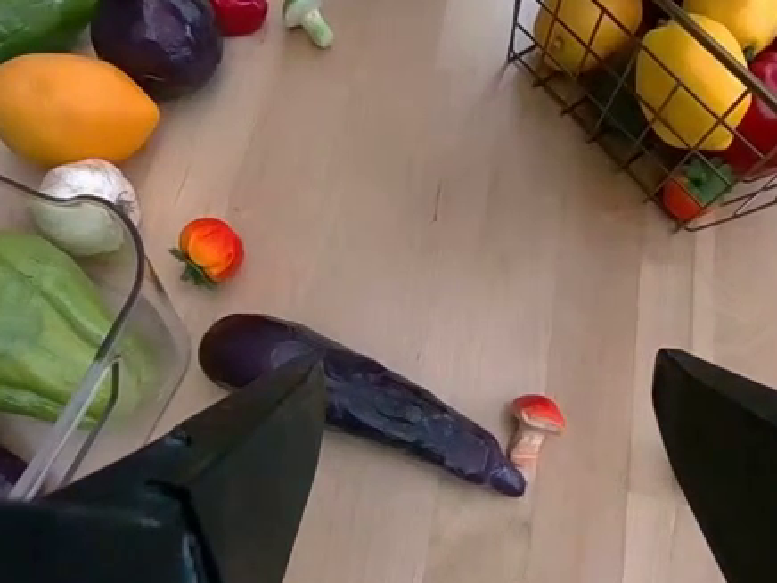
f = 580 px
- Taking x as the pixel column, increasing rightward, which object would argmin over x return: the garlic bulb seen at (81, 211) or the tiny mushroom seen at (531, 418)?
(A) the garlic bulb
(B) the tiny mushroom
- A
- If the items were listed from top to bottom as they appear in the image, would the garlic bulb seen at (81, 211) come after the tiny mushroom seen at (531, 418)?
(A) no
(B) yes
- A
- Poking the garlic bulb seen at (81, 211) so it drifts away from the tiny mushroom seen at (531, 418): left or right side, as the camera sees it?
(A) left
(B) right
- B
